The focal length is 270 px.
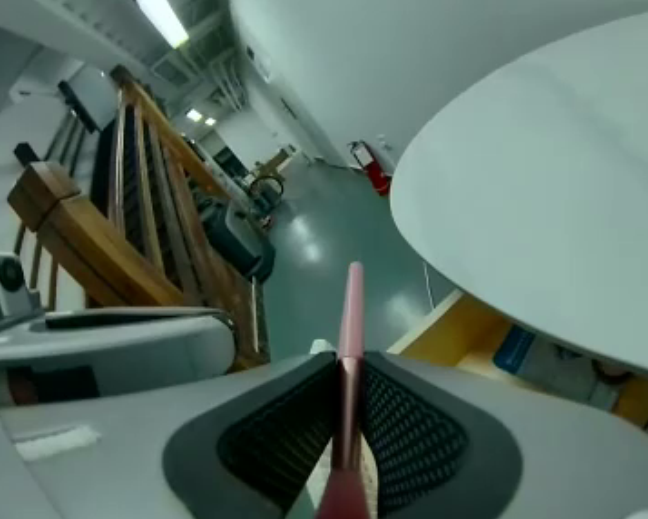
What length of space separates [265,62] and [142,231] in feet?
7.728

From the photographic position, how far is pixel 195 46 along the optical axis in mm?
2661

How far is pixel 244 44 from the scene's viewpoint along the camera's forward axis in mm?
2586

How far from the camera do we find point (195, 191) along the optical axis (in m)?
2.590

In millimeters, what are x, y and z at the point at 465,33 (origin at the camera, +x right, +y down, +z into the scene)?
(375, -603, 528)

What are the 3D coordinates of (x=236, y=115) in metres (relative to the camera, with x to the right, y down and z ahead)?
(-1.460, -2.298, 4.002)

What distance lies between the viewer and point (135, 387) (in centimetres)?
8.6

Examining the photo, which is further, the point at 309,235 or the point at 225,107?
the point at 225,107

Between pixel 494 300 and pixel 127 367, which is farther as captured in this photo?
pixel 494 300

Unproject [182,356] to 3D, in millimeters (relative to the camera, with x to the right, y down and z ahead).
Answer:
(-52, 36, 95)

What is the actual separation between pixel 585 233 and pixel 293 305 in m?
1.801

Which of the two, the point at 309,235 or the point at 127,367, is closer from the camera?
the point at 127,367

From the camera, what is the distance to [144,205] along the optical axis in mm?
1209

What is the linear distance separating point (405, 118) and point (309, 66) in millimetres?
974

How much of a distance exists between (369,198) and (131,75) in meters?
2.576

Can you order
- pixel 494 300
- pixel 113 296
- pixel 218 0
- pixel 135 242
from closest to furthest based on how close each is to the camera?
pixel 494 300 → pixel 113 296 → pixel 135 242 → pixel 218 0

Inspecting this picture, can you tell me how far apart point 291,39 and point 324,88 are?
16.38 inches

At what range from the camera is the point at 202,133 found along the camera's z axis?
13.060 feet

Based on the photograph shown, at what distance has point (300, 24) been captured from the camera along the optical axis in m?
1.248

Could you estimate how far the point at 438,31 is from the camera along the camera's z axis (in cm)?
59.8

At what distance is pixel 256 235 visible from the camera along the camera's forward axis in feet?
8.180

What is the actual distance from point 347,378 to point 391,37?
3.645 feet

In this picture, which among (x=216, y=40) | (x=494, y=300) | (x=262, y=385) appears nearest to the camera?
(x=262, y=385)
